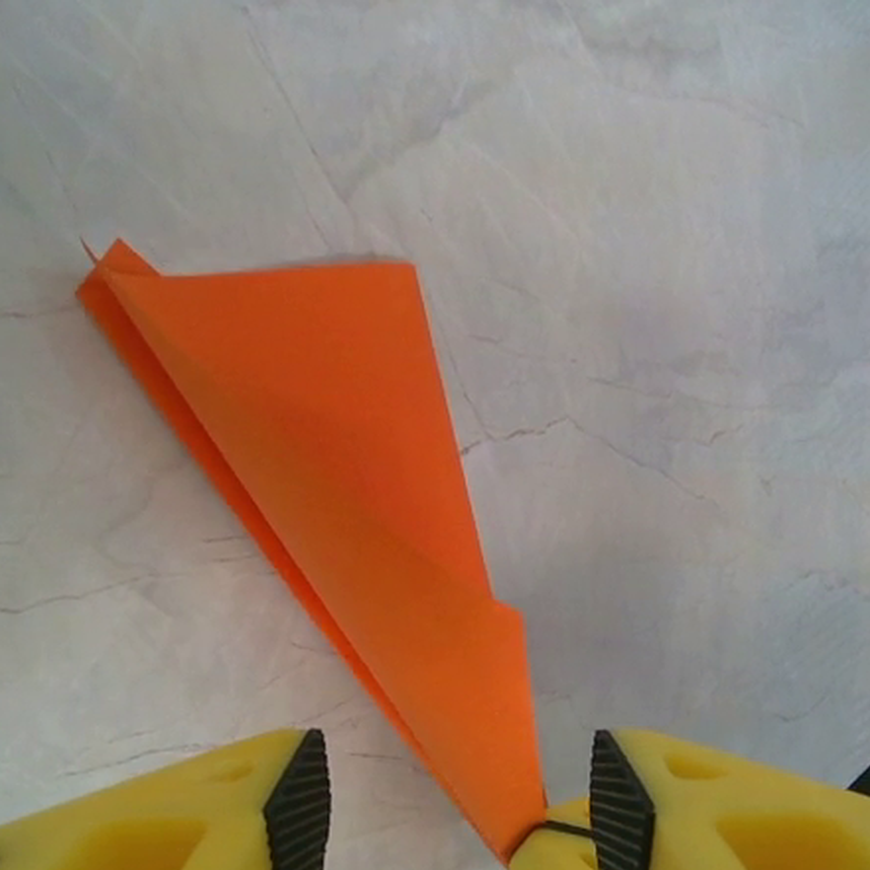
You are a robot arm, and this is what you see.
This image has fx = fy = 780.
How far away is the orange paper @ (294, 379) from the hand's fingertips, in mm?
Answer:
Around 101 mm.
